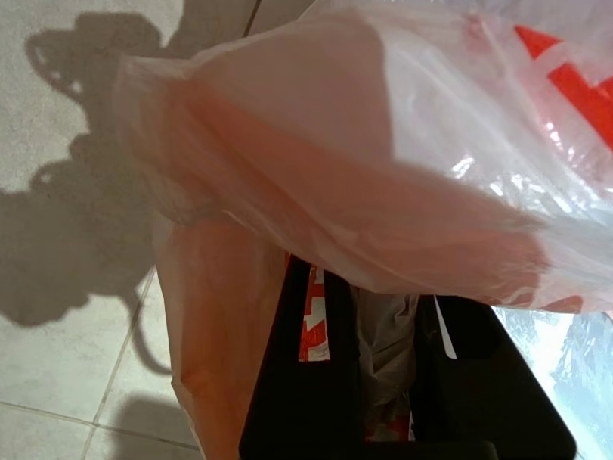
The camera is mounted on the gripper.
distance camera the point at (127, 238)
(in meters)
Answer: around 0.365 meters
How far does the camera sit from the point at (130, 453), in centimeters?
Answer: around 39.4 centimeters
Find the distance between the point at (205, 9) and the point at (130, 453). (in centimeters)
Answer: around 34.4 centimeters
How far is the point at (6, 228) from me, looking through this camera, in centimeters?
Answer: around 34.7 centimeters
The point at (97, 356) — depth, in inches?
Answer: around 14.8 inches
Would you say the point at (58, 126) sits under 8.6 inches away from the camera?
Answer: no
